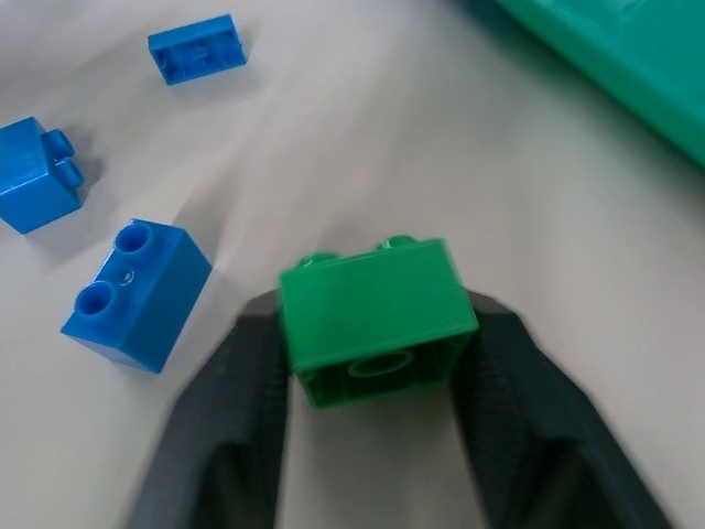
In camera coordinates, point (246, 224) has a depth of 127 mm.
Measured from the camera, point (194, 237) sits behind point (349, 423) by 39 mm.
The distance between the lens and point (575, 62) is 113 mm.
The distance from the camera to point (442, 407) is 87 mm.
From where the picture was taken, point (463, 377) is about 78 mm away.
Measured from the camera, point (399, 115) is 142 mm away.
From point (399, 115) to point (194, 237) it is 76 mm.
